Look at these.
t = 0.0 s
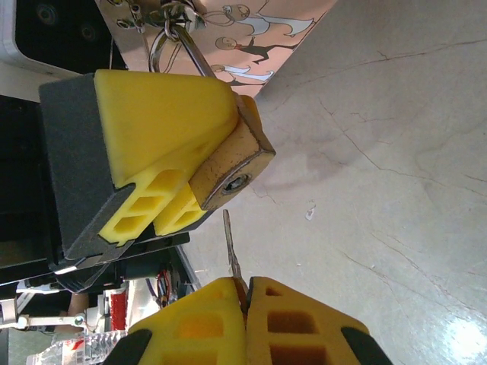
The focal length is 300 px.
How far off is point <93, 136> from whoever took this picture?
about 8.2cm
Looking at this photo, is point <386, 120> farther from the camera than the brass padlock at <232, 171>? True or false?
true
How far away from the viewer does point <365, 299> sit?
about 14.6cm
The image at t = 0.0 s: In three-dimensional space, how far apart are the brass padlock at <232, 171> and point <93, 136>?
about 4.0cm
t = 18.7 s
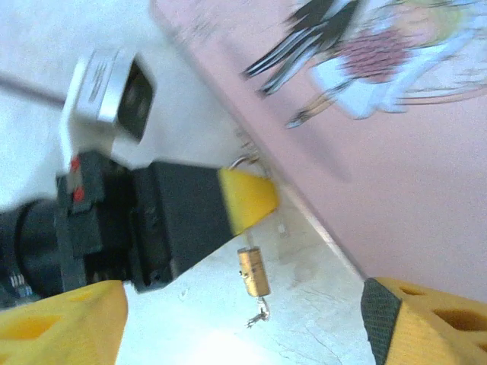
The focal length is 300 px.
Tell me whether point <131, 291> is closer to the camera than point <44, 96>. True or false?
true
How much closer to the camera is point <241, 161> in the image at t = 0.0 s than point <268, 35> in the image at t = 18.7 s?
6.9cm
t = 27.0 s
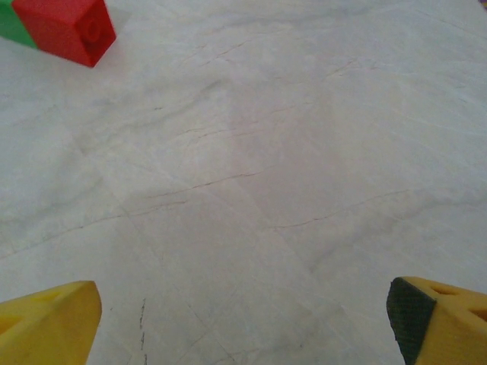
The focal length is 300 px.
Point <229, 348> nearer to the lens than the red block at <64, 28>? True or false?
true
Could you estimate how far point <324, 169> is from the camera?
about 17.4cm
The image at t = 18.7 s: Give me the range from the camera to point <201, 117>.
about 25.9cm
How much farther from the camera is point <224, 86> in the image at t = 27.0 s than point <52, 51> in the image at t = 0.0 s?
6.7cm
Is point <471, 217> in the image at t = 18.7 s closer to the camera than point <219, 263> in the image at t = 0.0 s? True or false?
true
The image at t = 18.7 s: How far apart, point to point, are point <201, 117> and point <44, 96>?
about 21.3cm
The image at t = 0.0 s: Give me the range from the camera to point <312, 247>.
about 18.0cm
